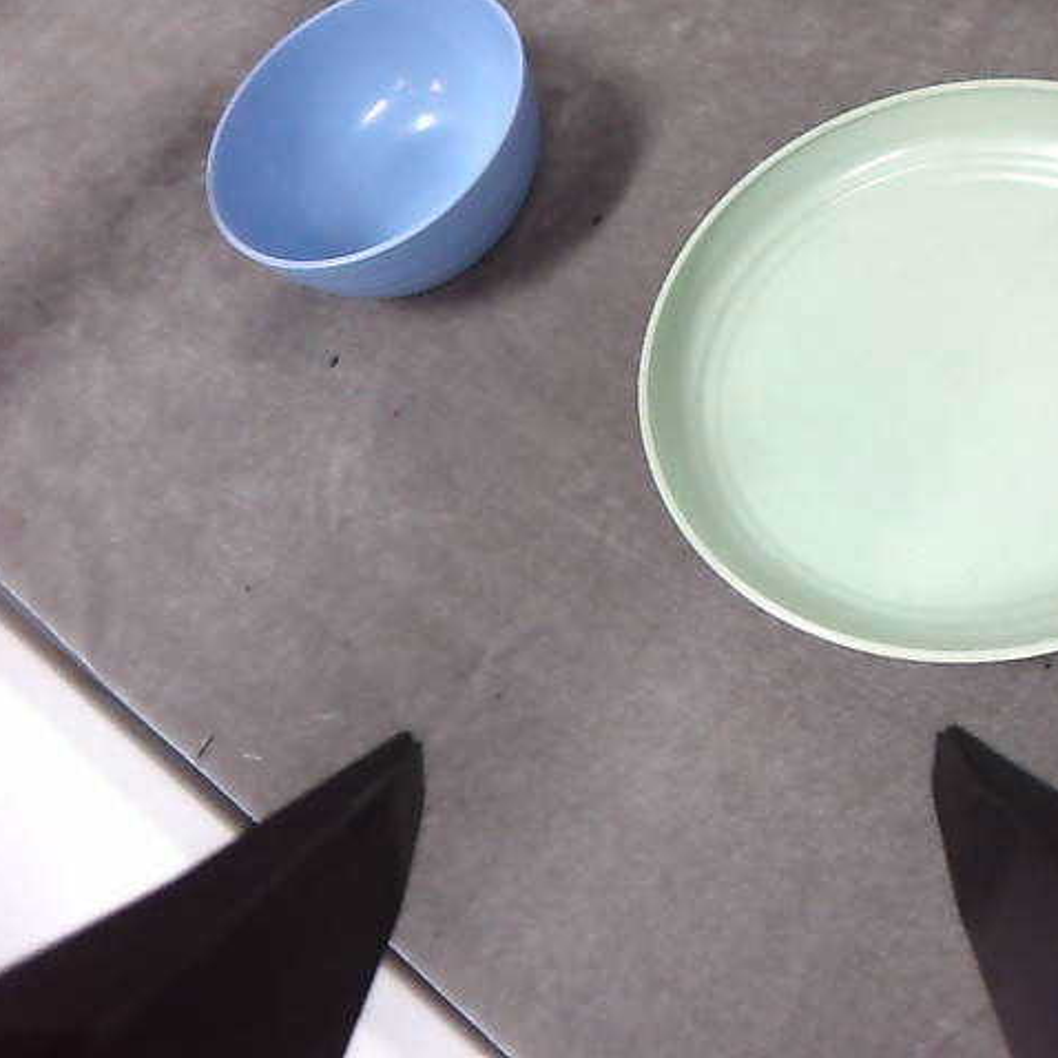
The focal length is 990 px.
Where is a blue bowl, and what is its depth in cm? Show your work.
Position in the image: (372, 162)
Opposite edges: (211, 146), (538, 146)
Size in pixels = 538 − 211 = 327 px
True size ≈ 13.4 cm
Depth = focal length × true size ÷ size in pixels = 990 × 13.4 ÷ 327 = 40.6 cm
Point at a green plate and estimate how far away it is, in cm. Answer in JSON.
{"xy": [986, 361], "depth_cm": 32.6}
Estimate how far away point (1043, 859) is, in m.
0.091
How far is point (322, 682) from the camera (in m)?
0.357
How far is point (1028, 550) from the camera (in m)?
0.299
